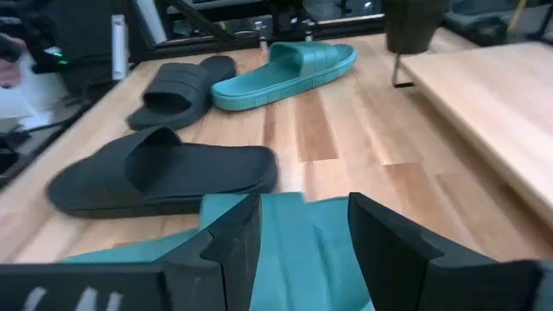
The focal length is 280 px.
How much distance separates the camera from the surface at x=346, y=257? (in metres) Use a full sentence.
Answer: The depth of the surface at x=346, y=257 is 0.186 m.
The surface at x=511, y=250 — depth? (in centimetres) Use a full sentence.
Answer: The estimated depth of the surface at x=511, y=250 from the camera is 20.7 cm.
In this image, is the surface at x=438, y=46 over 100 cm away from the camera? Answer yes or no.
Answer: No.
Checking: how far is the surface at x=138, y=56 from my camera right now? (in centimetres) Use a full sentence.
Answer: The surface at x=138, y=56 sits 67.0 cm from the camera.
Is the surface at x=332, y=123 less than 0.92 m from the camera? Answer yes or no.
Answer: Yes.
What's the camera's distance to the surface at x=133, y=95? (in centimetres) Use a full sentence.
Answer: From where the picture was taken, the surface at x=133, y=95 is about 51.4 cm away.
